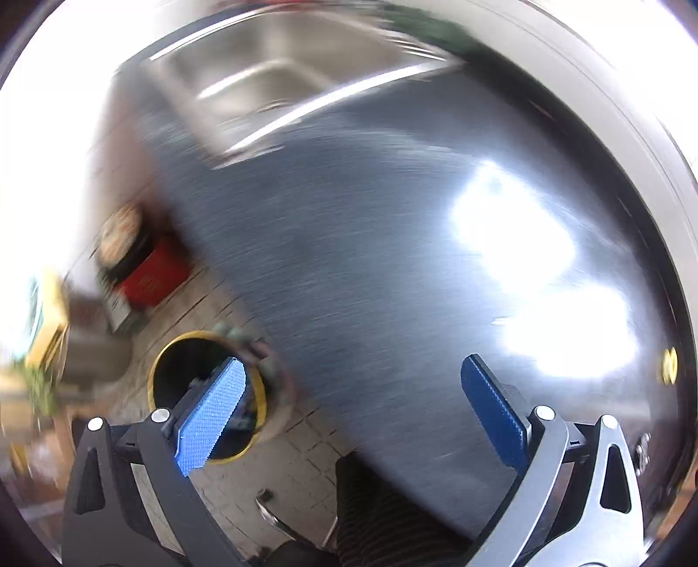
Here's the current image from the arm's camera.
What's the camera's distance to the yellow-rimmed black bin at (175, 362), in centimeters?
43.9 cm
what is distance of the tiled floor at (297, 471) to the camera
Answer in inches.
30.2 in
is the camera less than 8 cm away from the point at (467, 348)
no
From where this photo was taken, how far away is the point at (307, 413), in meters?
0.832 m
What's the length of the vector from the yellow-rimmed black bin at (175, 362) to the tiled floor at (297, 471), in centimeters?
62.5 cm
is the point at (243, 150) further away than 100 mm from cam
yes
